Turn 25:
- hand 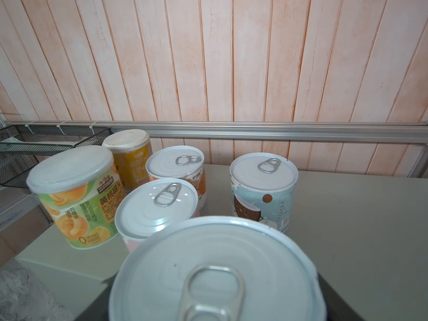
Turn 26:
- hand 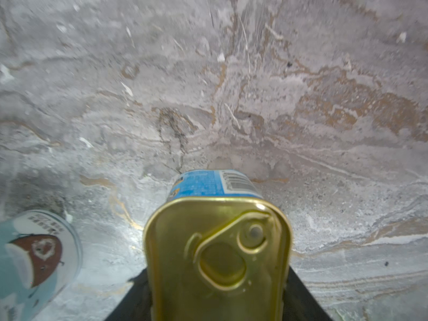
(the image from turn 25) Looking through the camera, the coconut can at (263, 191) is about 0.175 metres away.
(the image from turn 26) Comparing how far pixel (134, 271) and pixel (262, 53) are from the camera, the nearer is pixel (262, 53).
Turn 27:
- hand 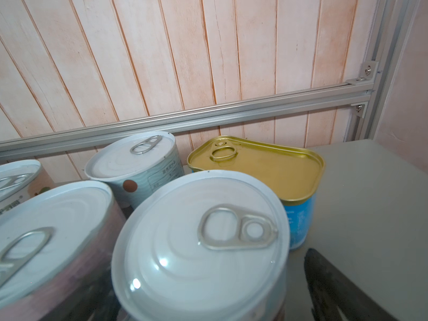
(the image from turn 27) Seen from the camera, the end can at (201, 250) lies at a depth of 0.070 metres.
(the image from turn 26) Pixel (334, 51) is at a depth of 0.139 metres.
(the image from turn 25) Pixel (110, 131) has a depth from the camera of 0.481 metres.
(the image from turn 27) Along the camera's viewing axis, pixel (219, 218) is 0.080 metres out.
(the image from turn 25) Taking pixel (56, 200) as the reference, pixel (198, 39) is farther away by 0.213 metres.
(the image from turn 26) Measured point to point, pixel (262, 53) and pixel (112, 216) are 0.180 metres apart.
